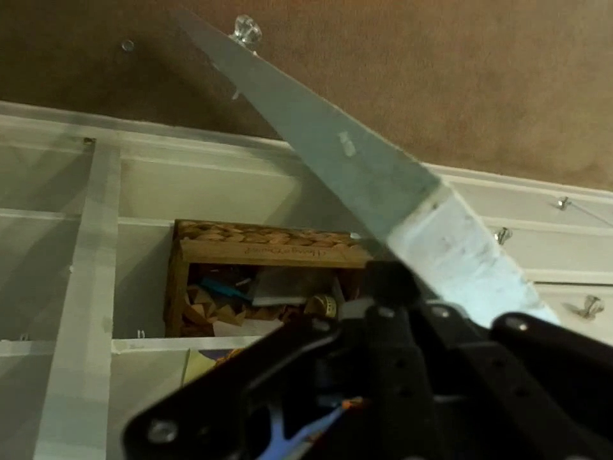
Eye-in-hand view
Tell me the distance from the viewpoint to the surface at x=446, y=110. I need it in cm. 117.2
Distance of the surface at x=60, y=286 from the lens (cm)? 67.4
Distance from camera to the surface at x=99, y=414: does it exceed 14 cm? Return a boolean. true
